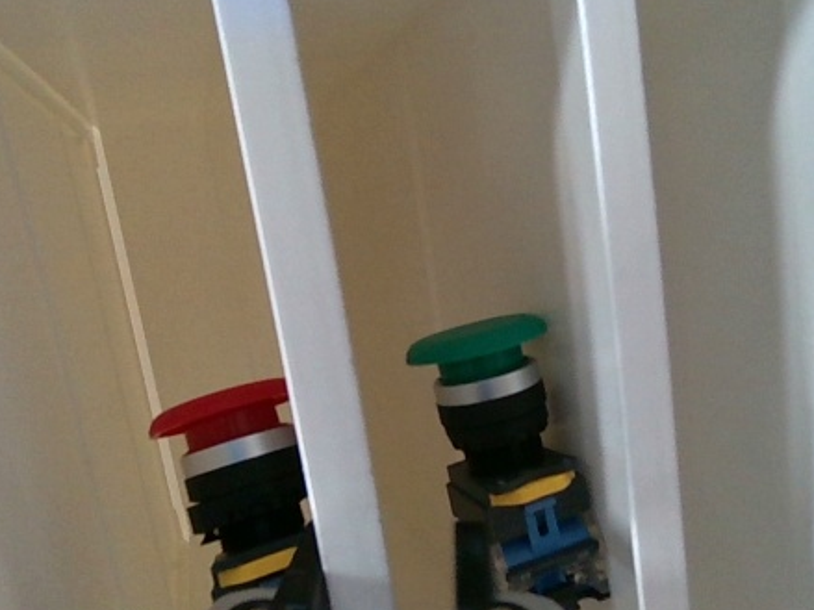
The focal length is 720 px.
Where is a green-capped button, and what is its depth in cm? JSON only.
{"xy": [477, 351], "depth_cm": 18.1}
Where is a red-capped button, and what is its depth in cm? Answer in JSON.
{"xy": [234, 412], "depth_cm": 17.0}
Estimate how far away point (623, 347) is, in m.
0.152
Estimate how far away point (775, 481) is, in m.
0.215
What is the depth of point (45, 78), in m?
0.260
